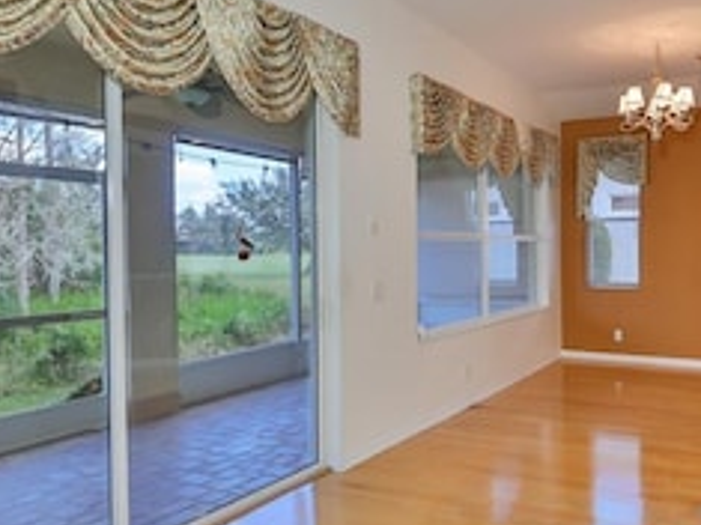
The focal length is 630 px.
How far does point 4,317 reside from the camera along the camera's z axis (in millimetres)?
3504

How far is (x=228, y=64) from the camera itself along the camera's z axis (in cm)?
309

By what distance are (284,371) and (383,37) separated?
259cm

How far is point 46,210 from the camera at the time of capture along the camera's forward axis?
10.7 ft

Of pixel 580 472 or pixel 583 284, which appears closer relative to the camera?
pixel 580 472

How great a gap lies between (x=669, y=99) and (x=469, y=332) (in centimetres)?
246

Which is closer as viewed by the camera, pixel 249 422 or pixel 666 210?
pixel 249 422

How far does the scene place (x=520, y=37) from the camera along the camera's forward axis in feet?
15.6

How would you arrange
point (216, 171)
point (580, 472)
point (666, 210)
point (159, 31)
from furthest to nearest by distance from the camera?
point (666, 210) → point (216, 171) → point (580, 472) → point (159, 31)

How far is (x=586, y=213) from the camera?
660 centimetres

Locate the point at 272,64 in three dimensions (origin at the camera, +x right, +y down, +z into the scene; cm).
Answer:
(-30, -99, 331)

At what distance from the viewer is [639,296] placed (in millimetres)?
6271

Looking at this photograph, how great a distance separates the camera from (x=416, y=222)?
179 inches

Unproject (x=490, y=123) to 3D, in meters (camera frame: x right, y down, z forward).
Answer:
(1.28, -1.21, 5.28)

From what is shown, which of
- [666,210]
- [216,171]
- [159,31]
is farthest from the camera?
[666,210]

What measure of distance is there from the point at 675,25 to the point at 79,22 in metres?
3.83

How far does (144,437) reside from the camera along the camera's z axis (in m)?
4.25

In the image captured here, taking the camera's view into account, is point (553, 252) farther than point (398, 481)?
Yes

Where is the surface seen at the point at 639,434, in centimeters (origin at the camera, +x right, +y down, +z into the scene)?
(205, 120, 404)

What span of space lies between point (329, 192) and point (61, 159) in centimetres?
131

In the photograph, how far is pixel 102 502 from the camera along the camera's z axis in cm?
338

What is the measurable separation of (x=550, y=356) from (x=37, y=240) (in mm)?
5048

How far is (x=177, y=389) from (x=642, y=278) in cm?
456
